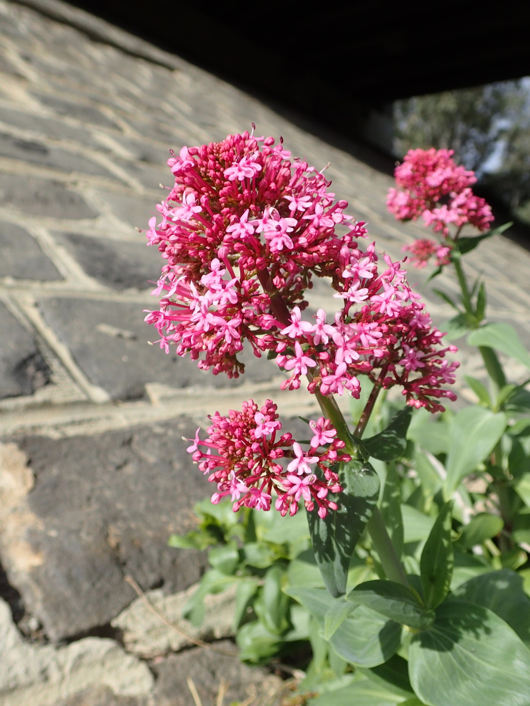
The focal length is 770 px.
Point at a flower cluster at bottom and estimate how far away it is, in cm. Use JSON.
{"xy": [261, 459], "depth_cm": 21.2}
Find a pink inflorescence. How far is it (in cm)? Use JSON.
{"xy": [259, 301], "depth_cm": 20.4}
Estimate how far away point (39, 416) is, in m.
0.335
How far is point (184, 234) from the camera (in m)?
0.210
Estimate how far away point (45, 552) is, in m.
0.281
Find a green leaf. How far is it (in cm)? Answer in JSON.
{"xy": [343, 524], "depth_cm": 21.2}
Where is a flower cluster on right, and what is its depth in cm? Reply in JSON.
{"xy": [436, 201], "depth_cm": 37.8}
